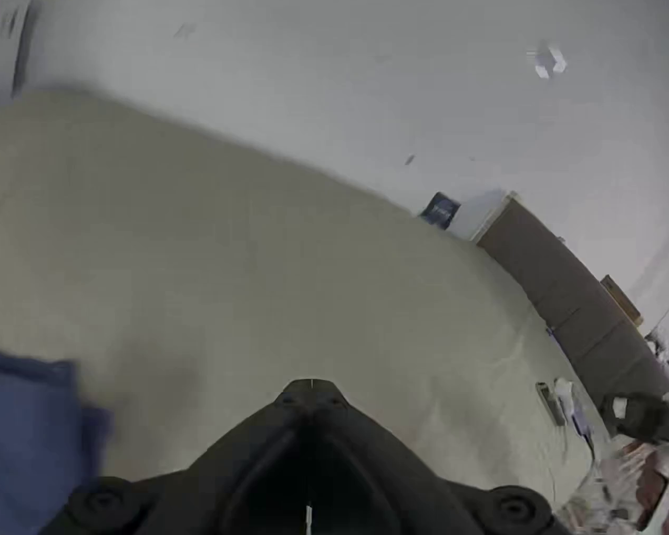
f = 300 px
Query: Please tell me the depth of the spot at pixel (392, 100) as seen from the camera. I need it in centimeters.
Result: approx. 98.7 centimeters
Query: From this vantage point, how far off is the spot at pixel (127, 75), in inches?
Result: approx. 27.5 inches
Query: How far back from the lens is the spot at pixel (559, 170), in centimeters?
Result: approx. 136.9 centimeters
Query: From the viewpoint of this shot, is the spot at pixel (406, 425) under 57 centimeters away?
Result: yes
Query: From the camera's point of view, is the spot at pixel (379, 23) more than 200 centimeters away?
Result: no
